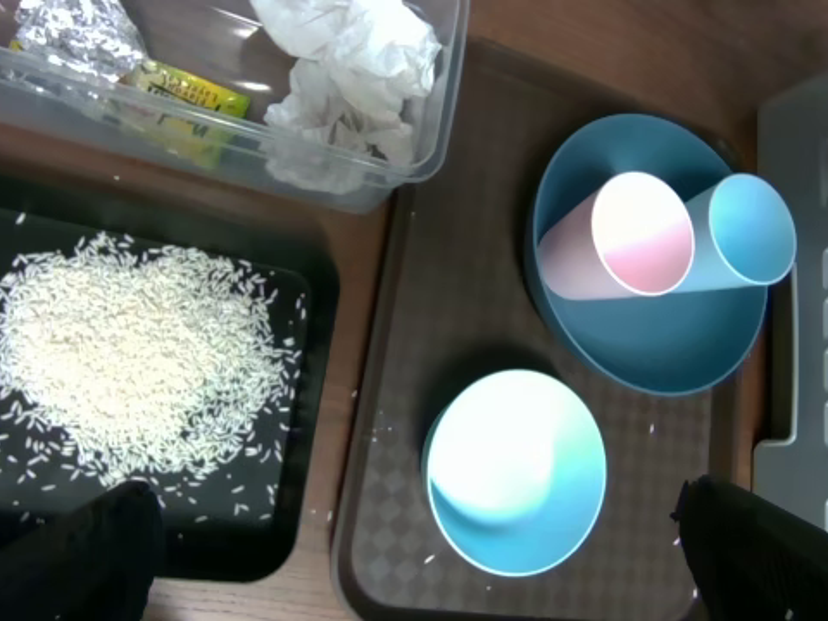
Operator: Because of the light-blue cup at pixel (740, 214), which side of the frame is the safe lane, right or left?
Robot: Left.
Operator: Which side of the image centre is crowded by the light-blue cup at pixel (740, 214), left or right?
Robot: Right.
